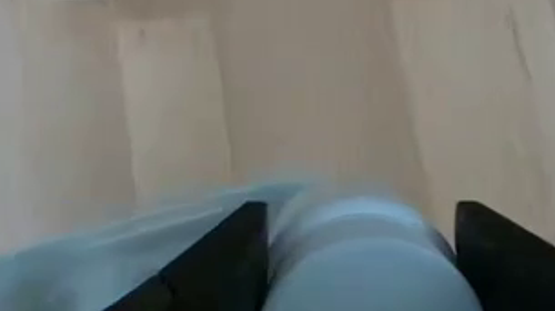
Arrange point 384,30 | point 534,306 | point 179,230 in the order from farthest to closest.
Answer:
point 384,30
point 179,230
point 534,306

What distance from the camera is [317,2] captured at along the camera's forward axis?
1.025ft

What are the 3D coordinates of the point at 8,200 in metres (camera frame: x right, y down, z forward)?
(-0.127, 0.021, 0.285)

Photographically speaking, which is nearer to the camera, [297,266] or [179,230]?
[297,266]

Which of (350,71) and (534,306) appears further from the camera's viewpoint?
(350,71)

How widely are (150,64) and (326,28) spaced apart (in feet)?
0.307

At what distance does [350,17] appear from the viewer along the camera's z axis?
312 mm

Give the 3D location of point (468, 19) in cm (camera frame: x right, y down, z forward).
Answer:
(10.6, -7.5, 31.7)

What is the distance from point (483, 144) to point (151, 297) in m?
0.263

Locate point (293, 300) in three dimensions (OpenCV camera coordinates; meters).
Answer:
(0.003, 0.021, 0.086)

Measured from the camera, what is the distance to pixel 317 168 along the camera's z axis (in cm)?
29.6

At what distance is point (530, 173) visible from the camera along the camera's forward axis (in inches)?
11.91

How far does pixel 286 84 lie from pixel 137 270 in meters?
0.116

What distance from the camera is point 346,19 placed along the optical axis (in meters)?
0.312

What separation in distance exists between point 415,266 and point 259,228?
25 millimetres

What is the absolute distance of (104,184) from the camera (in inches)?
11.37

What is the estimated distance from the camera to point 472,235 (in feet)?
0.301

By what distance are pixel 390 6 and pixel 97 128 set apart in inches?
6.51

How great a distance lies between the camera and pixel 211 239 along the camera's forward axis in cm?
9.0

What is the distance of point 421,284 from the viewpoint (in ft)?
0.286

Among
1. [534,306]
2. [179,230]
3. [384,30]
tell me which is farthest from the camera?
[384,30]

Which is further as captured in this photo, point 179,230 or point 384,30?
point 384,30

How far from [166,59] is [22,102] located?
73 mm
